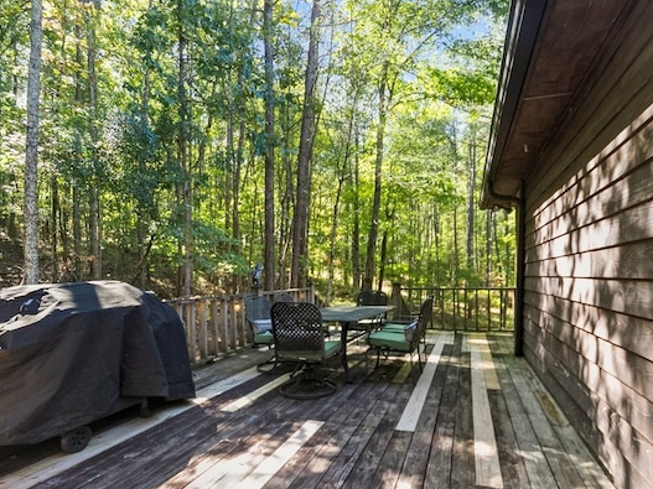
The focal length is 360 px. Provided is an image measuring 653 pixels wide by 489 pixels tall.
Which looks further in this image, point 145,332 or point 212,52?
point 212,52

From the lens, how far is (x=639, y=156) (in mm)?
1677

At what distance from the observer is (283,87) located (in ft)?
18.9

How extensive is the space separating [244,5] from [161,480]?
11.0 metres

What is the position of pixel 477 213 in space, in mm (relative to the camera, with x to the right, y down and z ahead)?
(8402, -1713, 19242)

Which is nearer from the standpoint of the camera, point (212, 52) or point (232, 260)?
point (212, 52)

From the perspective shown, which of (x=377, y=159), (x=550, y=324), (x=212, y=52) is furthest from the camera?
(x=377, y=159)

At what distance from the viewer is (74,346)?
7.73ft

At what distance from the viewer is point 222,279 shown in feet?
49.3

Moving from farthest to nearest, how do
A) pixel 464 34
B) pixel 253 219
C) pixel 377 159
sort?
1. pixel 253 219
2. pixel 377 159
3. pixel 464 34

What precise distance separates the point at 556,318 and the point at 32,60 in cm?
747

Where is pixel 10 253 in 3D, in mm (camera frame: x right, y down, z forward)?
(-10399, 293, 12752)

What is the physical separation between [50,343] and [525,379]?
4231mm

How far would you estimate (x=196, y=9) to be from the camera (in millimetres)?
5270

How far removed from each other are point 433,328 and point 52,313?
258 inches

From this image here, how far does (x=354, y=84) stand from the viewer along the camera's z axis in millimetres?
9740

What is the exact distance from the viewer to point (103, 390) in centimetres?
247

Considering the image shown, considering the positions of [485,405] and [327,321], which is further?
[327,321]

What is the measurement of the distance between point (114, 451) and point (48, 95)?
341 inches

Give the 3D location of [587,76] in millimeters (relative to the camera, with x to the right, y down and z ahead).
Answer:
(1791, -1153, 2325)

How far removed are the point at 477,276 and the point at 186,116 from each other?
39.7ft

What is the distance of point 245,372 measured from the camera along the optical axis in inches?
164

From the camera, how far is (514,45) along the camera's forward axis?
1.84 metres
